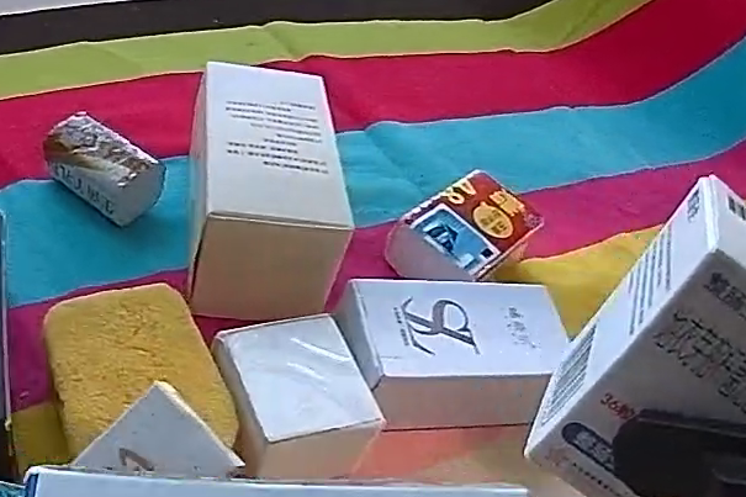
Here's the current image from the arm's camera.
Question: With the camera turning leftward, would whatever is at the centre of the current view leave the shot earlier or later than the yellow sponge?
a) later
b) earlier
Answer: b

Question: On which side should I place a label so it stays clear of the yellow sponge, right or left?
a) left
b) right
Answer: b

